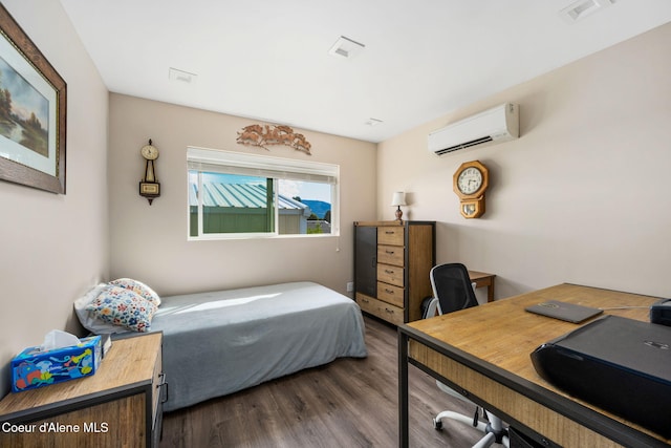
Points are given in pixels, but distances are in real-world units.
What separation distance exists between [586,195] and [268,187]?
10.3ft

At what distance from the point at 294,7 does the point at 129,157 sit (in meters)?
2.15

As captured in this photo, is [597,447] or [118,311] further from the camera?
[118,311]

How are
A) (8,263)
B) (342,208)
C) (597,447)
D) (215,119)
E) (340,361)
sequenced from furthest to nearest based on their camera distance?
1. (342,208)
2. (215,119)
3. (340,361)
4. (8,263)
5. (597,447)

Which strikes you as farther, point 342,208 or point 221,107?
point 342,208

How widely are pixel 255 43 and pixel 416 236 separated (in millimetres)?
2359

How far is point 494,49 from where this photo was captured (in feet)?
6.32

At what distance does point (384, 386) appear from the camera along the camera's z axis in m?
2.08

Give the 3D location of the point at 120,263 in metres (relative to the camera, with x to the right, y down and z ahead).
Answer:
(-2.08, 0.39, 2.56)

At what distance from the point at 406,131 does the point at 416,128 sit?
178 mm

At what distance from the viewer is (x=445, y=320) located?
1287 mm

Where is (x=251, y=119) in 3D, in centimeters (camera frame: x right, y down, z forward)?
(-101, -125, 316)

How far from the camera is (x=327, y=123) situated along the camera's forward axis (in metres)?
3.31

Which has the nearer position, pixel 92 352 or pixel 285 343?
pixel 92 352

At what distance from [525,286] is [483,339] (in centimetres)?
172

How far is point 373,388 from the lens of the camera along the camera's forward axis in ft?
6.76

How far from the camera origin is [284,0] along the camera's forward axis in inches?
58.8

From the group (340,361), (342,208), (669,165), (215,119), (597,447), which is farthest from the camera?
(342,208)

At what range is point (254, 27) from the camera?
5.61 feet

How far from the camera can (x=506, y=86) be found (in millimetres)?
2465

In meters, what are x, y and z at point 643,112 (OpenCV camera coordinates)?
(2.08, -0.75, 1.79)

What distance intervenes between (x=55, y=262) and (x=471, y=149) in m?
3.40

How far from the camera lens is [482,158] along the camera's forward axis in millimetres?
2727
